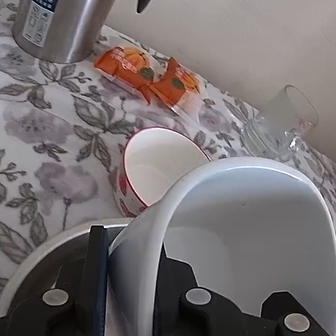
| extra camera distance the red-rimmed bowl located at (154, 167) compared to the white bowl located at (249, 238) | 9.2 in |
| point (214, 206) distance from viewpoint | 5.9 in |
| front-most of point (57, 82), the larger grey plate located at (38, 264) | the larger grey plate located at (38, 264) |
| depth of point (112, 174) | 14.5 in |
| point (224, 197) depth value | 5.7 in |
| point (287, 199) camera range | 5.6 in |
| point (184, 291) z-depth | 3.3 in |
